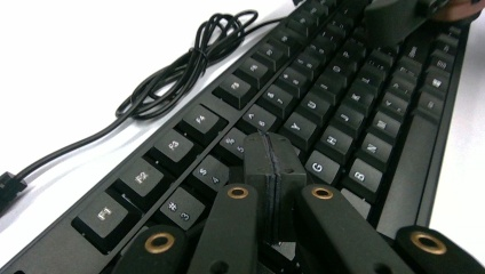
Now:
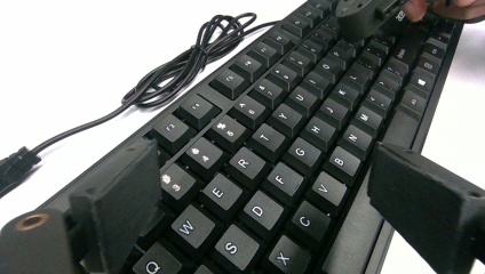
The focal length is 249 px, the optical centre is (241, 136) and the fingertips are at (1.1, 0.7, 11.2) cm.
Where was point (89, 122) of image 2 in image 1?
[81, 140]
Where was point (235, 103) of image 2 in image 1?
[242, 113]
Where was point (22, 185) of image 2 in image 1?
[5, 217]
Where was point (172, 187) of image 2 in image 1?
[180, 216]
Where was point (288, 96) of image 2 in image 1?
[299, 103]
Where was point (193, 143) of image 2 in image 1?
[200, 161]
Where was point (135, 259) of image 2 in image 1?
out of view
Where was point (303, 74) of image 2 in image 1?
[313, 78]
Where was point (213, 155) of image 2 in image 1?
[222, 176]
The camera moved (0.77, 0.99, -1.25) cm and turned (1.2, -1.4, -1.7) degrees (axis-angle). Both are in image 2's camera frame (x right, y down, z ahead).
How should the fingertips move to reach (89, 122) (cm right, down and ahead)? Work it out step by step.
Same point in image 1: (81, 140)
Lens distortion: small
Without the rotation = (81, 140) rotated by (-1.2, 1.4, 1.7) degrees = (89, 141)
Parallax in y = 141 - 122 = 19 px
Pixels from centre = 141 - 136 = 5 px
Depth = (focal length * move down - pixels from centre * move ahead) / parallax = (249 * 0.99 - 5 * (-1.25)) / 19 = (246.51 - (-6.25)) / 19 = 252.76 / 19 = 13.3 cm
Right of the camera = (x - centre x) * depth / focal length = (89 - 241) * 13.3 / 249 = -8.1 cm
Down from the camera = (y - centre y) * depth / focal length = (122 - 136) * 13.3 / 249 = -0.7 cm
Offset = (right, down, depth) - fingertips = (-8.1, -0.7, 13.3) - (1.1, 0.7, 11.2) = (-9.2, -1.4, 2.1) cm
Between the fingers? no
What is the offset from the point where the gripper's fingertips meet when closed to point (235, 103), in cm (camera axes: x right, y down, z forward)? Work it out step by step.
Same point in image 1: (242, 113)
Lens distortion: small
Without the rotation = (242, 113) rotated by (-1.2, 1.4, 1.7) degrees = (249, 118)
Parallax in y = 118 - 103 = 15 px
Pixels from centre = 118 - 136 = -18 px
Depth = (focal length * move down - pixels from centre * move ahead) / parallax = (249 * 0.99 - (-18) * (-1.25)) / 15 = (246.51 - 22.5) / 15 = 224.01 / 15 = 14.9 cm
Right of the camera = (x - centre x) * depth / focal length = (235 - 241) * 14.9 / 249 = -0.4 cm
Down from the camera = (y - centre y) * depth / focal length = (103 - 136) * 14.9 / 249 = -2.0 cm
Offset = (right, down, depth) - fingertips = (-0.4, -2.0, 14.9) - (1.1, 0.7, 11.2) = (-1.5, -2.7, 3.7) cm
Between the fingers? no
